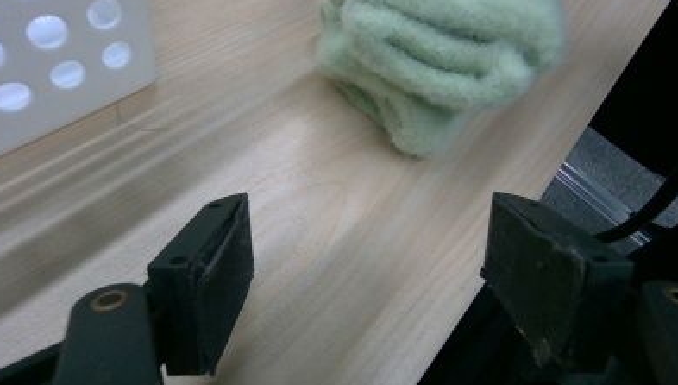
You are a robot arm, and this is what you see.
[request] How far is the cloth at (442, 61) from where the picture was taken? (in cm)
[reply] 12.0cm or so.
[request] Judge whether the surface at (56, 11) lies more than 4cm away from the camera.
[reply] yes
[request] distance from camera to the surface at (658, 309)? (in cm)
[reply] About 5.6cm.
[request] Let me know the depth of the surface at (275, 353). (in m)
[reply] Looks like 0.106m.
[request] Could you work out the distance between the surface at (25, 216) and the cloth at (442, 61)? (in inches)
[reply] That's roughly 5.2in.
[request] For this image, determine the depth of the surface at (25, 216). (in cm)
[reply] Roughly 10.5cm from the viewpoint.
